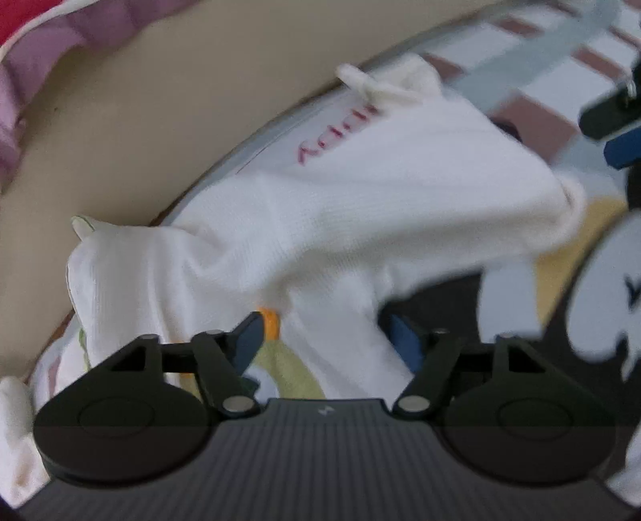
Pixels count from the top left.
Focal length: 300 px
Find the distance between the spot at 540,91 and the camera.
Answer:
215 mm
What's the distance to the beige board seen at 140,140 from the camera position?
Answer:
237 mm
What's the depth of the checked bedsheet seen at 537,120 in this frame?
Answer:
201 mm
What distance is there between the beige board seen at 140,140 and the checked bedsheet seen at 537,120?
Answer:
368 mm
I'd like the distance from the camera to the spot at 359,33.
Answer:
268 mm
